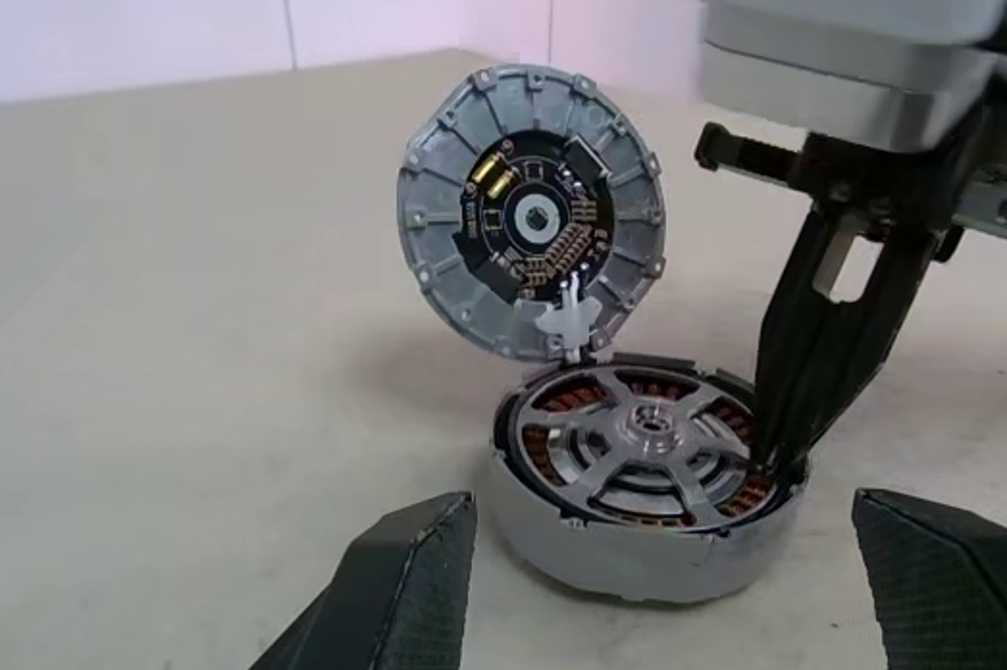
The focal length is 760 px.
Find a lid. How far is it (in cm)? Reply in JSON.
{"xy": [532, 222], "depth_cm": 23.2}
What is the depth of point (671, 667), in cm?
19.6
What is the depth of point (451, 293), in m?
0.234
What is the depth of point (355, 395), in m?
0.269
